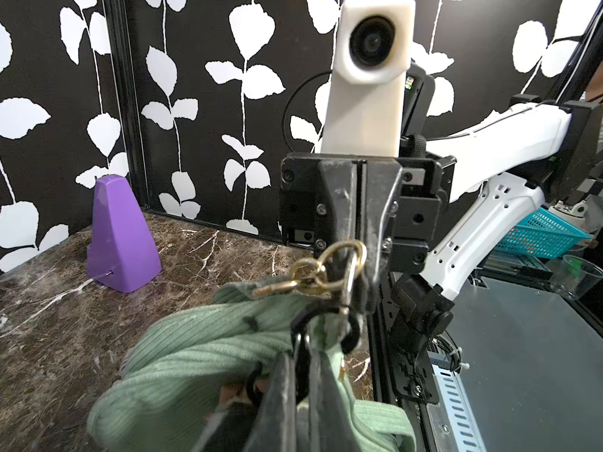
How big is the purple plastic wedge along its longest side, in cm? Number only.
18.3
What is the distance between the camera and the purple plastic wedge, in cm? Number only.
46.7
